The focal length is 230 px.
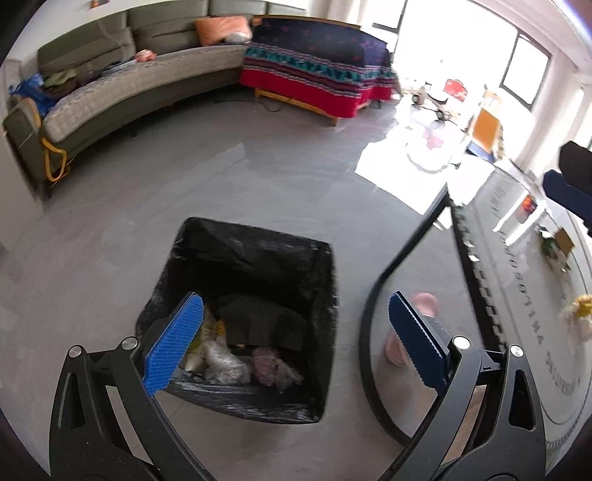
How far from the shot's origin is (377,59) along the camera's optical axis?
1.15 m

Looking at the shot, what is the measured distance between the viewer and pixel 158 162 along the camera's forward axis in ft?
2.84

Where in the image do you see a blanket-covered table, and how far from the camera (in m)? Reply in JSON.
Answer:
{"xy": [318, 70], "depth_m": 1.062}

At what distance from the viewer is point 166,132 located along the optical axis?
3.405 feet

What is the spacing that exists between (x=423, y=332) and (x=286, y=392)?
16.05 inches

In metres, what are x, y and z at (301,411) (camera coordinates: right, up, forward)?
(0.006, -0.265, 0.273)

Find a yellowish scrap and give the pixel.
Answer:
[579,311]

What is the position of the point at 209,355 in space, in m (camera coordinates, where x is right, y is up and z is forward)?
(-0.182, -0.242, 0.402)

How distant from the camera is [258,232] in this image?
17.44 inches

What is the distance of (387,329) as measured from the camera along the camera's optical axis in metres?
0.57

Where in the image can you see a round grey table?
[518, 259]

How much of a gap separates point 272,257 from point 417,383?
0.53 metres

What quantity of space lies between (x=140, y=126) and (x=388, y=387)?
68.94 inches

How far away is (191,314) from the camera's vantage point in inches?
3.71

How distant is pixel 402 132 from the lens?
153.1 cm

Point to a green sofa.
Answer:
(111,81)

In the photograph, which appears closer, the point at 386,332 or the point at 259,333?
the point at 259,333

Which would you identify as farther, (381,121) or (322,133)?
(381,121)

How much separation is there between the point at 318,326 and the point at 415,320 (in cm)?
30.5

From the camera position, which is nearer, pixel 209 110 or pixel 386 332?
pixel 386 332

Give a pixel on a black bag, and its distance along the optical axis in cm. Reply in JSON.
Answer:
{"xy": [259, 259], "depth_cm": 44.6}

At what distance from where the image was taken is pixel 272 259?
444 millimetres
